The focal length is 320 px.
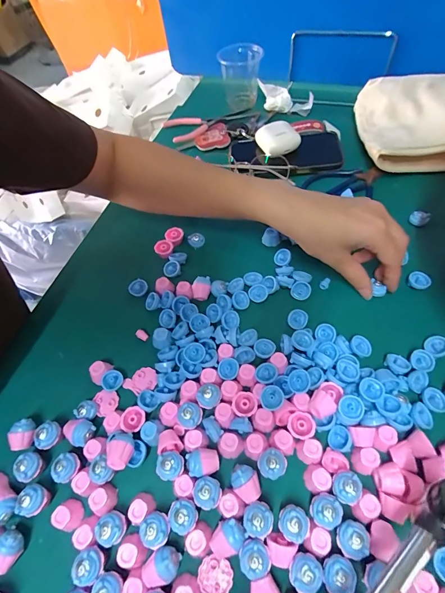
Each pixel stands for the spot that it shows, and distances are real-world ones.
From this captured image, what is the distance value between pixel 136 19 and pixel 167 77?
0.424m

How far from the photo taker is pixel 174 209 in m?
0.347

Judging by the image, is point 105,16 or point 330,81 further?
point 105,16

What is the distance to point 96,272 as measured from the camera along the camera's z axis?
0.367m

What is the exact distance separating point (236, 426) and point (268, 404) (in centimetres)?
3.1

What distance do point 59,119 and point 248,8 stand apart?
0.303 metres

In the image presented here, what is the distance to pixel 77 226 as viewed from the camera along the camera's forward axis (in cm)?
82.6

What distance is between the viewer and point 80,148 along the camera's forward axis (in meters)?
0.290

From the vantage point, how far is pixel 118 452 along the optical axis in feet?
0.790

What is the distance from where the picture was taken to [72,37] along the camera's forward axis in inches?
43.17

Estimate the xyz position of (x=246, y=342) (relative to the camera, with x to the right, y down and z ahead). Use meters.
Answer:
(0.022, 0.043, 0.300)

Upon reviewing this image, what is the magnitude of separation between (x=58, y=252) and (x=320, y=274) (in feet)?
2.430

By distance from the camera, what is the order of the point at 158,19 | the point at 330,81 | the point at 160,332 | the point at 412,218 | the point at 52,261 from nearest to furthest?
the point at 160,332 < the point at 412,218 < the point at 330,81 < the point at 52,261 < the point at 158,19

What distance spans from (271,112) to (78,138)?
0.330m

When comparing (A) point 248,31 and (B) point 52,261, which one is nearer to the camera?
(A) point 248,31

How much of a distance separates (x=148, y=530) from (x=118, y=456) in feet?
0.172

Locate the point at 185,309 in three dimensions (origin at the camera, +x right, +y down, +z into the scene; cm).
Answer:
(-3.7, 1.3, 32.4)

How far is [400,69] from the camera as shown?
412mm

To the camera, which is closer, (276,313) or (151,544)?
(151,544)

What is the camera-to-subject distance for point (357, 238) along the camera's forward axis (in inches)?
11.05

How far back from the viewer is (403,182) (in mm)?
398

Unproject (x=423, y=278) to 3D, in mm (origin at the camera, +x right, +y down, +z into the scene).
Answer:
(196, -17, 316)

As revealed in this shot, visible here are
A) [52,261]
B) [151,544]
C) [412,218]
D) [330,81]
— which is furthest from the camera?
[52,261]
